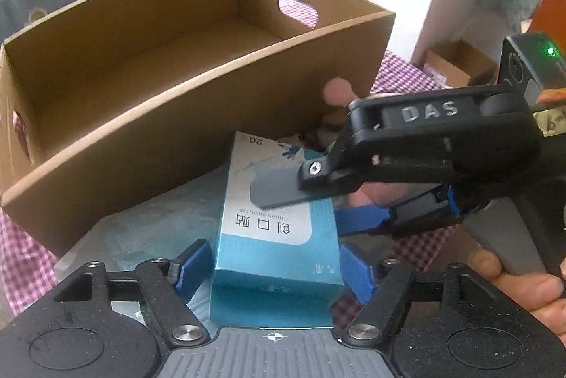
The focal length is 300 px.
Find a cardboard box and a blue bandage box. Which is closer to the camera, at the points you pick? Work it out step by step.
Cardboard box: pixel (457, 71), depth ≈ 90.5 cm
Blue bandage box: pixel (285, 251), depth ≈ 14.9 cm
Comparison: 14.9 < 90.5
Closer: blue bandage box
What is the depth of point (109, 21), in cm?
30.9
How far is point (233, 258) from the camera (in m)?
0.14
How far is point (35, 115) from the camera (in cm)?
28.3
